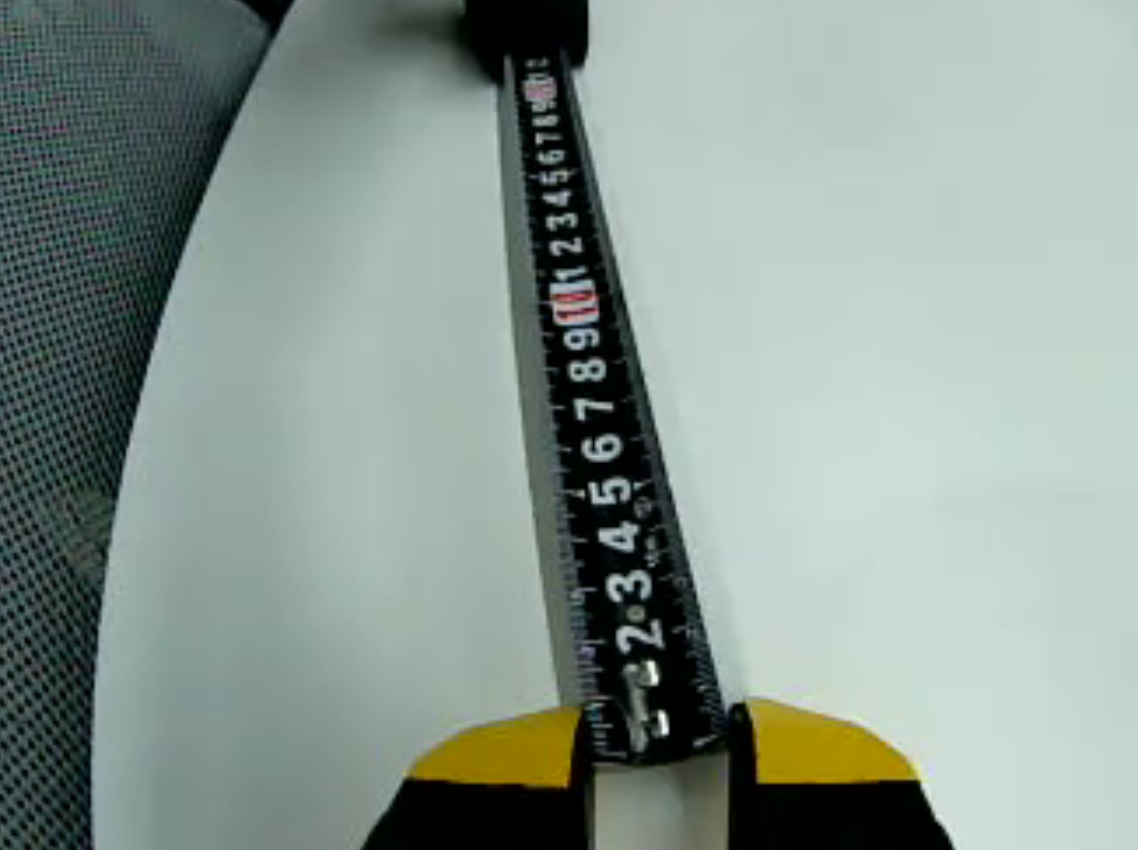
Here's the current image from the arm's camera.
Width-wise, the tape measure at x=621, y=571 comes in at 2.7 cm.
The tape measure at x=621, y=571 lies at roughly 13.5 cm from the camera.
